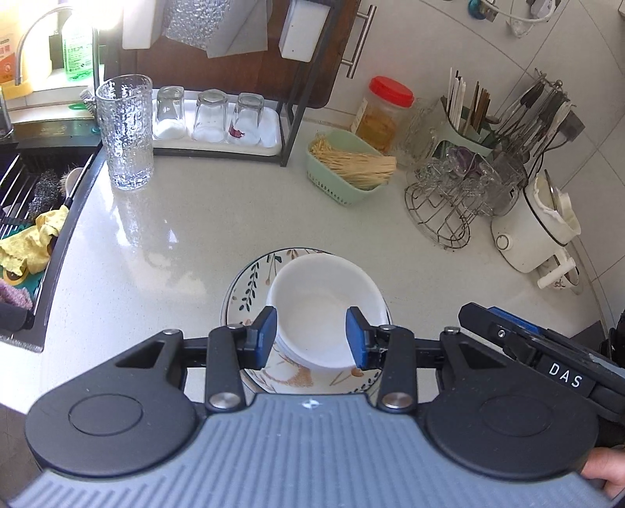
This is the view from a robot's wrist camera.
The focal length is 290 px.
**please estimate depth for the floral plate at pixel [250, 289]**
~12.4in.

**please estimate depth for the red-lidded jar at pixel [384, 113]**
~19.9in.

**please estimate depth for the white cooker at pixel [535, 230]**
~19.0in.

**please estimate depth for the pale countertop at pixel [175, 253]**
~13.5in.

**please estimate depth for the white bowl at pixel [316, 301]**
~12.5in.

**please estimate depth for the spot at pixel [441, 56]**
~18.7in.

